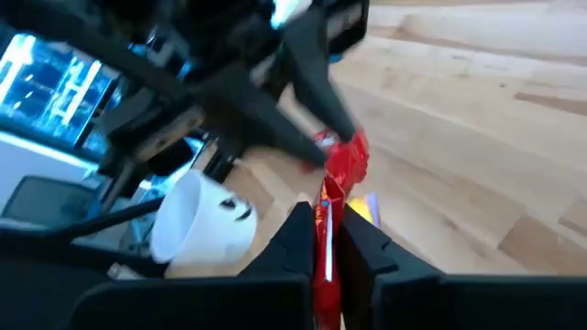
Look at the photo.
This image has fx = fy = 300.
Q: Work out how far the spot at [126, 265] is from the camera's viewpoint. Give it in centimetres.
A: 61.2 centimetres
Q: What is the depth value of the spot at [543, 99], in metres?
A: 0.274 metres
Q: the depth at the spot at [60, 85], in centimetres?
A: 280.9 centimetres
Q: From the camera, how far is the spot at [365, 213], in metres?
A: 0.352 metres
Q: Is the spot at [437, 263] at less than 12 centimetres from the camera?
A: No
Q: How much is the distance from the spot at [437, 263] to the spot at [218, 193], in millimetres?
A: 300 millimetres
